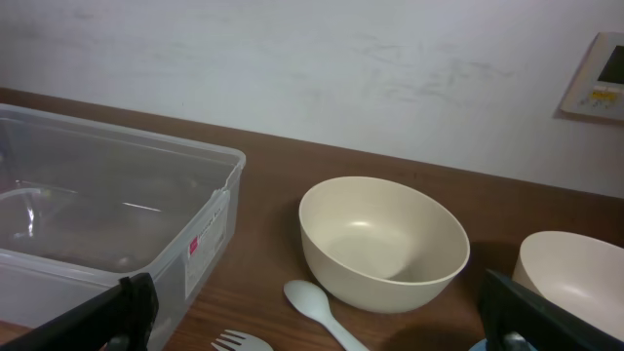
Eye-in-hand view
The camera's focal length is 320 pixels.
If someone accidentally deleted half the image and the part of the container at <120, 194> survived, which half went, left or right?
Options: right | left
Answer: right
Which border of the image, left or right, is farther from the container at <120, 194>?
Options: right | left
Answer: right
